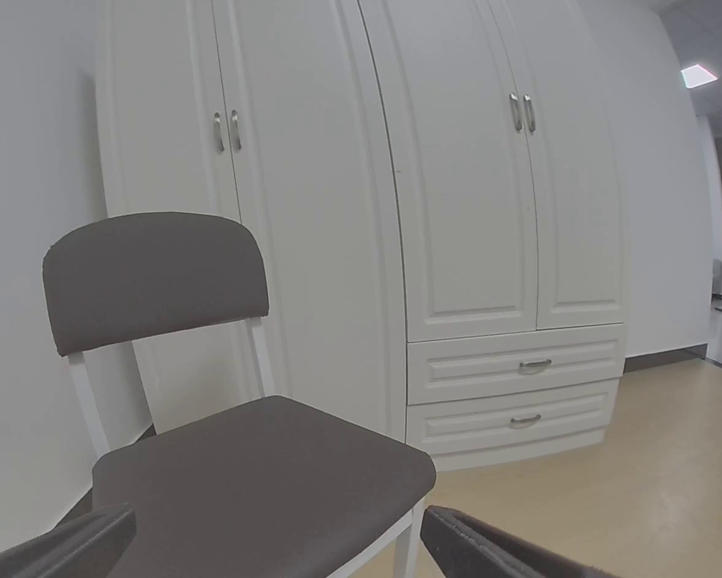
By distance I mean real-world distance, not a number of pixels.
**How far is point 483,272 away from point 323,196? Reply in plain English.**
In the real scene, point 483,272 and point 323,196 are separated by 18 in, point to point.

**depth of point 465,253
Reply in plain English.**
The image puts point 465,253 at a depth of 34 in.

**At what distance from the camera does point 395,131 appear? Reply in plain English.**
The camera sees point 395,131 at a depth of 32 in.

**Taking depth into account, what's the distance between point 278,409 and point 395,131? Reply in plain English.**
The straight-line distance between point 278,409 and point 395,131 is 29 in.

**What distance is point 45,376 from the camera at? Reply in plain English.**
From the lens, point 45,376 is about 22 in away.

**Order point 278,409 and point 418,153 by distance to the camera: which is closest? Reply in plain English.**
Of point 278,409 and point 418,153, the one in front from the camera's view is point 278,409.

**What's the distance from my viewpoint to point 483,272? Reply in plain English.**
Point 483,272 lies at roughly 35 in from the camera.

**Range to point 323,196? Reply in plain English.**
The distance between the lens and point 323,196 is 32 in.

